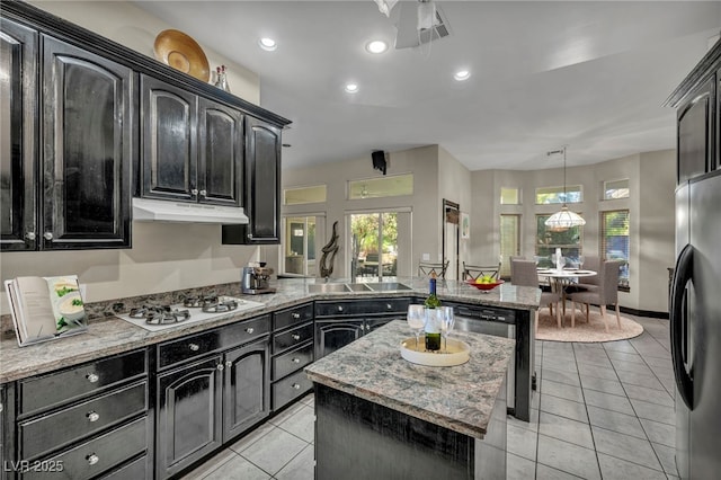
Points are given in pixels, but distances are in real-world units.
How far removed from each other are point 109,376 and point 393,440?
137 cm

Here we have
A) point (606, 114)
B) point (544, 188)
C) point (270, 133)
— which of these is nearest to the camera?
point (270, 133)

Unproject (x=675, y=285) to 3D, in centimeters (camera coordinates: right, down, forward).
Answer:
(146, 21, 143)

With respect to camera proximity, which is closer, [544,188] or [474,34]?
[474,34]

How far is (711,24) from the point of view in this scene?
2178 millimetres

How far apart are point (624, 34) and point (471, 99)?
1411 mm

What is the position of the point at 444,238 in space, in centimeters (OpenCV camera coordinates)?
(147, -3, 540)

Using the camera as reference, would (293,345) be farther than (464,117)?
No

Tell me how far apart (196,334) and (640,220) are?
728 centimetres

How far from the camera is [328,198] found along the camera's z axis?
21.1 feet

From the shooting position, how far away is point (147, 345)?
5.27 ft

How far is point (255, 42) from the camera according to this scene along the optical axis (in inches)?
97.3

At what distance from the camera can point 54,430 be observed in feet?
4.31

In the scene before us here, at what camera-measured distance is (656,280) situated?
18.2 feet

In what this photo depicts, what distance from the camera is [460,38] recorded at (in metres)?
2.38

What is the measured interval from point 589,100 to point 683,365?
3258 mm

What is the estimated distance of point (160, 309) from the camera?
201cm

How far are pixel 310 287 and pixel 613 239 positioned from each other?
6488 millimetres

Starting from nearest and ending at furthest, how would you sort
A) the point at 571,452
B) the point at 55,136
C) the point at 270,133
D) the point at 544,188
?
the point at 55,136, the point at 571,452, the point at 270,133, the point at 544,188

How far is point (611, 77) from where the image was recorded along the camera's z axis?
3027 mm

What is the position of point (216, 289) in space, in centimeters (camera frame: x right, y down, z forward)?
(-125, 43, 269)

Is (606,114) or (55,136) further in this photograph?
(606,114)

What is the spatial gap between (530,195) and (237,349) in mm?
7391
